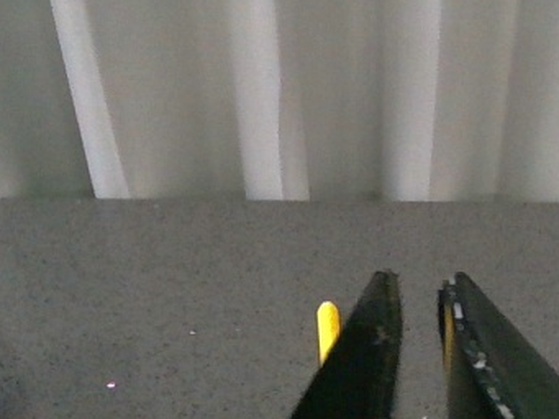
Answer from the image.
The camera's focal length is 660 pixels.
How far apart are the spot at pixel (551,174) and the spot at pixel (358,252) in real space, point to point? [cm] Roughly is fine. 22
How far apart are the spot at pixel (71,146) and the spot at pixel (345,246) in real space, point to point? [cm] Roughly is fine. 32
How far apart are the spot at pixel (456,117) and the spot at pixel (471,110) in real space, point to point? [cm] Roughly is fine. 2
Which is the more faraway one, the spot at pixel (471,110) or the spot at pixel (71,146)? spot at pixel (71,146)
